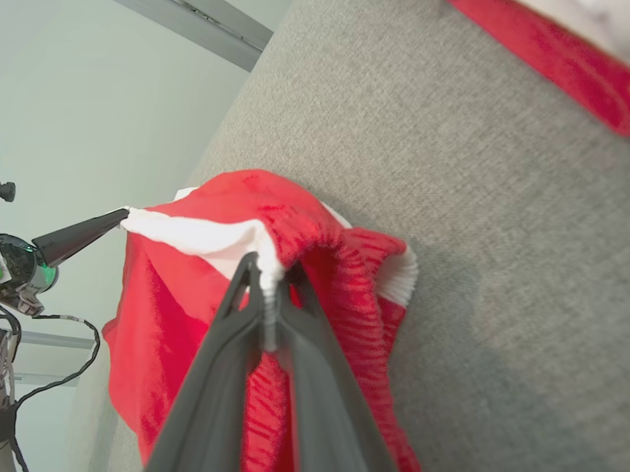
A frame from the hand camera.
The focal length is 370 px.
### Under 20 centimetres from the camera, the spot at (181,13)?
No

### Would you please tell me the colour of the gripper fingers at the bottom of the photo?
The gripper fingers at the bottom are dark grey.

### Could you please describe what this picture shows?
Two robot grippers are at a piece of red and white cloth, one reaching in from the left and one from the bottom, with a grey surface behind it.

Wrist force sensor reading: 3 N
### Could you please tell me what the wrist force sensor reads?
3 N

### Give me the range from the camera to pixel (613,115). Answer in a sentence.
Pixel (613,115) appears at a camera distance of 8.5 centimetres.

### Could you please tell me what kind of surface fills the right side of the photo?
A grey, fabric-like surface

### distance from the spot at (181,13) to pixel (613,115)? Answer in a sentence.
In the real scene, the spot at (181,13) and pixel (613,115) are separated by 55.8 centimetres, point to point.

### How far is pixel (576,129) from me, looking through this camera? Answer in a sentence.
Measured from the camera, pixel (576,129) is 9.6 centimetres away.

